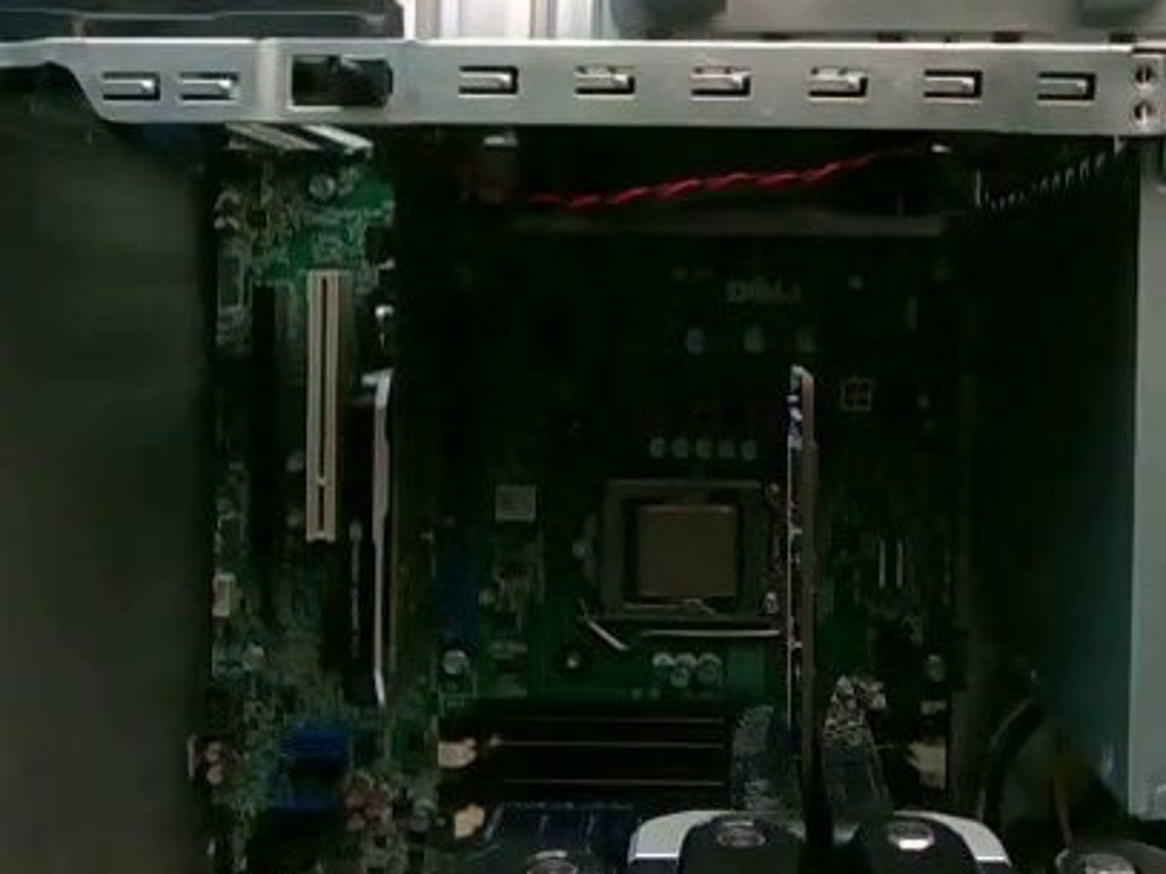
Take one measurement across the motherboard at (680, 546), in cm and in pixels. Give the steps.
Actual span ≈ 23.9 cm
Endpoints: (215, 529), (948, 557)
Apparent span = √((948 - 215)² + (557 - 529)²) = 734 px
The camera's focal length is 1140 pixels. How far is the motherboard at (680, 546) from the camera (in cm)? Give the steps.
Distance = focal length × actual span / apparent span = 1140 × 23.9 / 734 = 37.1 cm
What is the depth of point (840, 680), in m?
0.364
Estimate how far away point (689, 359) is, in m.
0.371
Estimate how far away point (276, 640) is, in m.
0.368
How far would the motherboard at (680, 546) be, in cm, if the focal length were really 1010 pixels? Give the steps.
Distance = focal length × actual span / apparent span = 1010 × 23.9 / 734 = 32.9 cm
